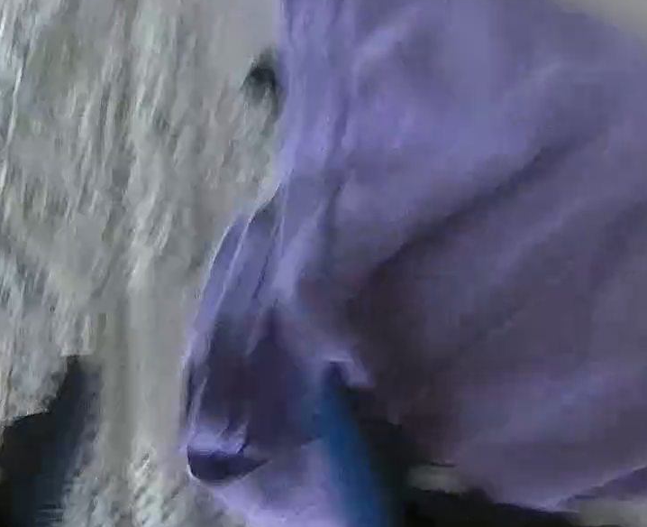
the depth at the spot at pixel (191, 489)? Answer in a sentence.
=> The estimated depth of the spot at pixel (191, 489) from the camera is 173 millimetres.
What distance is the spot at pixel (110, 137) from the camera at? Answer in a sentence.
=> The range from the camera to the spot at pixel (110, 137) is 197 millimetres.
So which is further, the spot at pixel (216, 524) or the spot at pixel (209, 68)? Answer in a sentence.
=> Measured from the camera, the farther of the spot at pixel (216, 524) and the spot at pixel (209, 68) is the spot at pixel (209, 68).
Which has the lower depth value, the spot at pixel (224, 7) or the spot at pixel (135, 367)? Answer in a sentence.
=> Of the spot at pixel (224, 7) and the spot at pixel (135, 367), the shallower in depth is the spot at pixel (135, 367).
how far between the spot at pixel (209, 68) and the spot at pixel (110, 137)
Answer in a sentence.
=> The segment joining the spot at pixel (209, 68) and the spot at pixel (110, 137) has a length of 53 millimetres.
What depth does the camera see the spot at pixel (69, 79) at? Answer in a sentence.
=> Along the camera's viewing axis, the spot at pixel (69, 79) is 198 millimetres out.
